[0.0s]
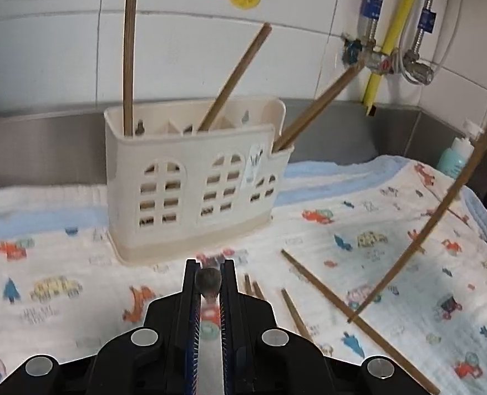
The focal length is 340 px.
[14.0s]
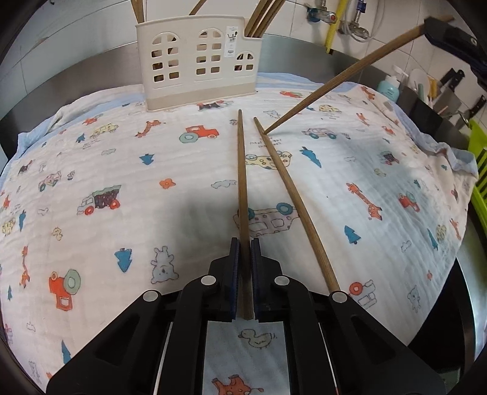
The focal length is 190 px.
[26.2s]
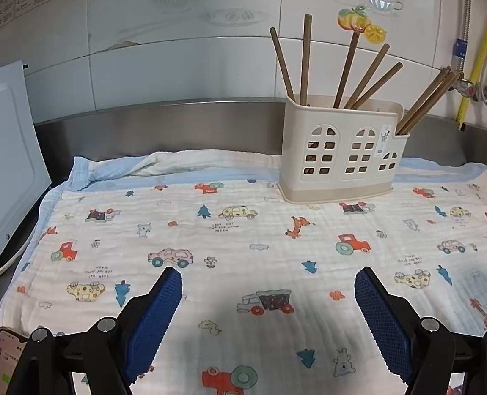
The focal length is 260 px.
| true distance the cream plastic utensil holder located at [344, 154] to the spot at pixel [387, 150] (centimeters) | 7 |
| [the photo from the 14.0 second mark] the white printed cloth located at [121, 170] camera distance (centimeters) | 16 |
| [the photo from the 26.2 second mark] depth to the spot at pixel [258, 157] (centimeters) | 45 |
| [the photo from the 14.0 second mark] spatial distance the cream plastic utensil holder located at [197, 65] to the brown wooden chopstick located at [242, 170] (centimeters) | 18 |
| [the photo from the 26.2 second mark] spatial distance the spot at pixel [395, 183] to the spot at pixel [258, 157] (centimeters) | 25 |
